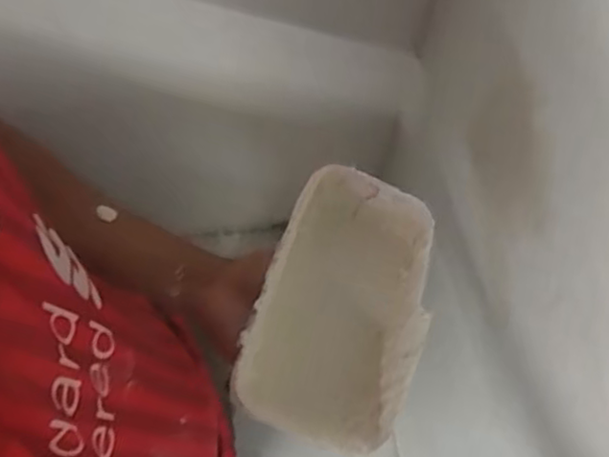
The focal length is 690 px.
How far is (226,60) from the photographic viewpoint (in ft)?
3.412

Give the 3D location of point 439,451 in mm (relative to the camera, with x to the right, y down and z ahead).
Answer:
(212, 350, 1089)

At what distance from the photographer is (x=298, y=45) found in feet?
3.299

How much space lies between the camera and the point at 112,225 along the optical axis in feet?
1.676

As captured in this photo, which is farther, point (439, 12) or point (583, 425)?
point (439, 12)

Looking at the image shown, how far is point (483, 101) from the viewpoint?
39.69 inches

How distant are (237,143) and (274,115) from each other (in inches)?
3.42

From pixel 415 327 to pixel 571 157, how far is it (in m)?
0.270

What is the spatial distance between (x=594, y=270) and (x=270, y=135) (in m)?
0.680

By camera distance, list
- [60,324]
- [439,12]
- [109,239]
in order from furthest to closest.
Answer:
1. [439,12]
2. [109,239]
3. [60,324]

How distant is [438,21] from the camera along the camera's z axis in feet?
3.112

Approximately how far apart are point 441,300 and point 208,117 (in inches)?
18.71

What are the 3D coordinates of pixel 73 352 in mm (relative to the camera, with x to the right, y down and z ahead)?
(-120, 64, 355)

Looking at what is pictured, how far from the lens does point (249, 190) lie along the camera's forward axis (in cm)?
123.2

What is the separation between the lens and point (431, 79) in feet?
3.339

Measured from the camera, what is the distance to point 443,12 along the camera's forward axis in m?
0.936

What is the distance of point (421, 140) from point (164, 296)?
2.233ft

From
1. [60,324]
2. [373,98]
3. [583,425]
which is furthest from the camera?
[373,98]

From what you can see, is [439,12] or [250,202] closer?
[439,12]

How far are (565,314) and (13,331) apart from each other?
484 mm

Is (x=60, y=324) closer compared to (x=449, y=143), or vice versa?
(x=60, y=324)

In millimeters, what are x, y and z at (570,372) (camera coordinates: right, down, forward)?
(237, 129, 623)

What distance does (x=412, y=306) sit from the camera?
465mm
